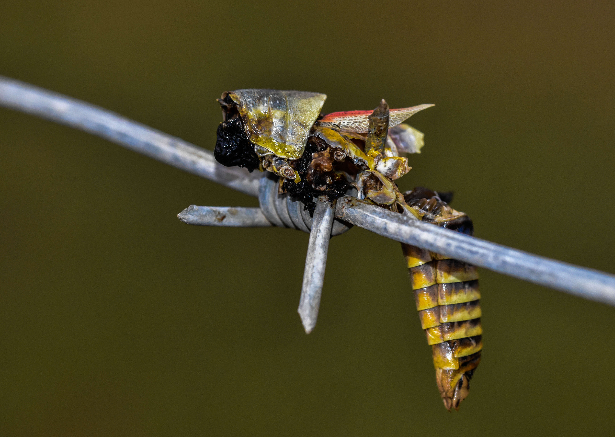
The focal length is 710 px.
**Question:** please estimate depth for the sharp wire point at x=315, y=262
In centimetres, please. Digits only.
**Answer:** 6.4

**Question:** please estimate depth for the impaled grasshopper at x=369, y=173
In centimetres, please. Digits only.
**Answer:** 7.1

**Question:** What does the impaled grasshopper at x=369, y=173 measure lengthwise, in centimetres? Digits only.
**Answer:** 3.6

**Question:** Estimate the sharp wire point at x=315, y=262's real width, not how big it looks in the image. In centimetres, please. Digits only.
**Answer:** 0.2

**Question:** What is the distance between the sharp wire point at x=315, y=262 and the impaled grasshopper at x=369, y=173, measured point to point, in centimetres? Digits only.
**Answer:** 1.2

